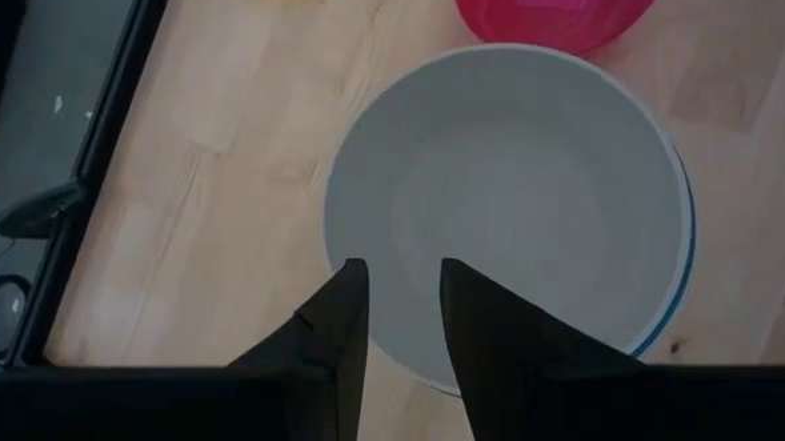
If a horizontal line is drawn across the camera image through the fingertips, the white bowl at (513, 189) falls above it.
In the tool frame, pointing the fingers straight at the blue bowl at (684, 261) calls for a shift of 11.6 cm to the right and 2.5 cm down.
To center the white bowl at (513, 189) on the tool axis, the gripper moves 7.2 cm to the right and 2.1 cm down.
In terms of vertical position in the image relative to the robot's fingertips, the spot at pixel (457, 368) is further down.
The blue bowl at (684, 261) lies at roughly 17.2 cm from the camera.
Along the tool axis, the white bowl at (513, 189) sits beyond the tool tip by 14.1 cm.
